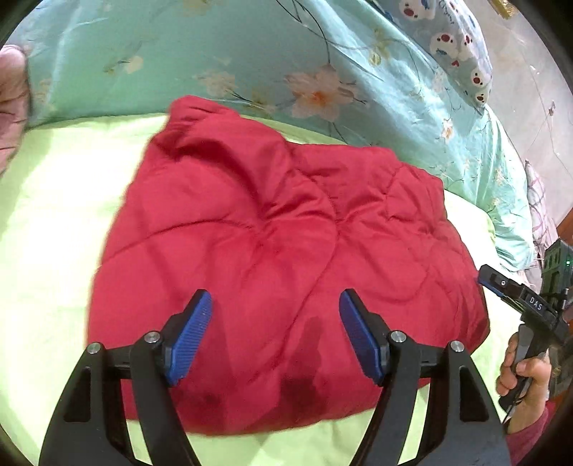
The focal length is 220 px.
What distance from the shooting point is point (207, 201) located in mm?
167

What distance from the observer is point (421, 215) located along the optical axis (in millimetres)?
242

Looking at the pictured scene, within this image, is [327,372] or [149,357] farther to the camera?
[327,372]

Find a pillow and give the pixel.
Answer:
(455,39)

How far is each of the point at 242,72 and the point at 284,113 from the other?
0.10m

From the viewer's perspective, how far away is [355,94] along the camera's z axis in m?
0.28

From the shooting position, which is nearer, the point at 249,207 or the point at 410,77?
the point at 249,207

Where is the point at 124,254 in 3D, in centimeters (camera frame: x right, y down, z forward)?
(-10.9, 1.4, 13.3)

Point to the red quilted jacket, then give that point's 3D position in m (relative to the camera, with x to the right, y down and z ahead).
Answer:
(287, 251), at (0.009, 0.013, 0.172)

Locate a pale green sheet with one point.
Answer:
(54,251)

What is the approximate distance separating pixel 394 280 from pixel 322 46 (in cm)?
30.1

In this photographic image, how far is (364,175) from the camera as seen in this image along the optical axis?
0.745 feet

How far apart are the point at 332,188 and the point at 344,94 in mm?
183

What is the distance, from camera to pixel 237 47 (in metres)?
0.21

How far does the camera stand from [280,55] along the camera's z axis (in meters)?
0.23

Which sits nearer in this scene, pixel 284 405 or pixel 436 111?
pixel 284 405

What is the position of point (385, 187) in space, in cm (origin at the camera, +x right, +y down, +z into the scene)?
(13.1, -5.7, 23.6)

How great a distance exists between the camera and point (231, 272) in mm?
148

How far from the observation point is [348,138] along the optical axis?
0.36 meters

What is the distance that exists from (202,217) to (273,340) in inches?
4.07
